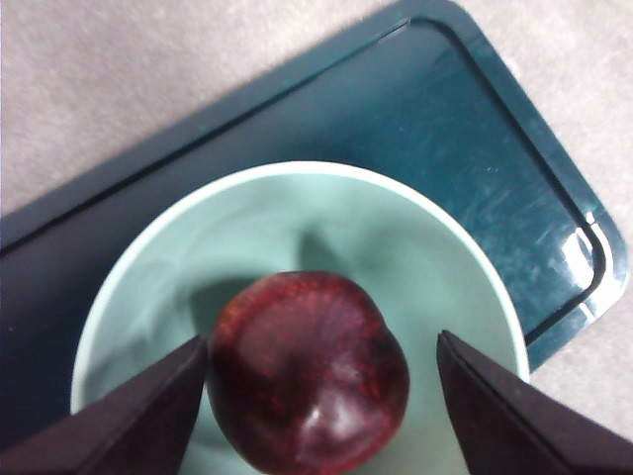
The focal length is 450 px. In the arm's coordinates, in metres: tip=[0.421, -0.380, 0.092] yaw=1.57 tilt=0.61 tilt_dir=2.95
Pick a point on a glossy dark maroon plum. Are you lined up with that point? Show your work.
Glossy dark maroon plum: pixel (309, 370)
Where the gripper would land if it went straight down: (327, 346)
Gap right in the image: about -0.006 m
Gap up in the image: about -0.006 m
Image right, in the arm's axes = (cos(yaw), sin(yaw)) = (cos(1.57), sin(1.57)) = (0.001, 1.000)
Image up, in the arm's axes = (-sin(yaw), cos(yaw)) = (-1.000, 0.001)
Move = gap right * image right + gap up * image up = -0.006 * (0.001, 1.000) + (-0.006) * (-1.000, 0.001) = (0.006, -0.006) m
Target = tip + move = (0.421, -0.380) + (0.006, -0.006) = (0.427, -0.386) m
Distance to move = sqrt(0.006^2 + (-0.006)^2) = 0.008 m
Lined up (within 0.02 m)? 0.008 < 0.02, so yes
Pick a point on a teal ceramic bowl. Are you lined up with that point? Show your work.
Teal ceramic bowl: pixel (149, 261)
Where the gripper would land if it went straight down: (327, 346)
Gap right in the image: about -0.049 m
Gap up in the image: about 0.022 m
Image right, in the arm's axes = (cos(yaw), sin(yaw)) = (cos(1.57), sin(1.57)) = (0.001, 1.000)
Image up, in the arm's axes = (-sin(yaw), cos(yaw)) = (-1.000, 0.001)
Move = gap right * image right + gap up * image up = -0.049 * (0.001, 1.000) + 0.022 * (-1.000, 0.001) = (-0.022, -0.049) m
Target = tip + move = (0.421, -0.380) + (-0.022, -0.049) = (0.399, -0.429) m
Distance to move = sqrt((-0.022)^2 + (-0.049)^2) = 0.054 m
Lined up (within 0.02 m)? 0.054 >= 0.02, so no
